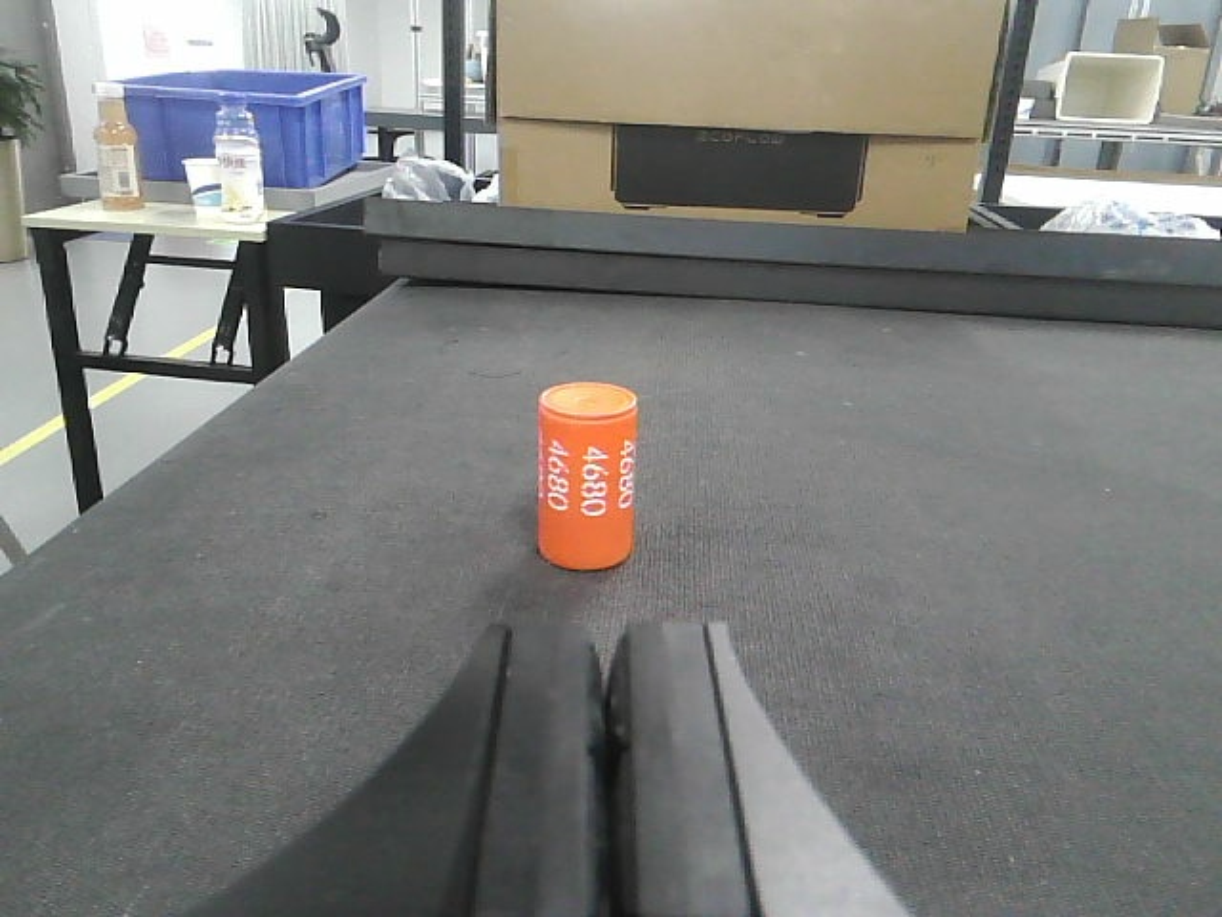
Check the length of the orange cylinder. Report lengths in feet. about 0.3 feet
Determine whether the orange cylinder is narrower than 0.085 feet. no
hey which is further back, the orange cylinder or the side table the side table
Checking: how far is the blue crate from my camera right now in feet? about 5.0 feet
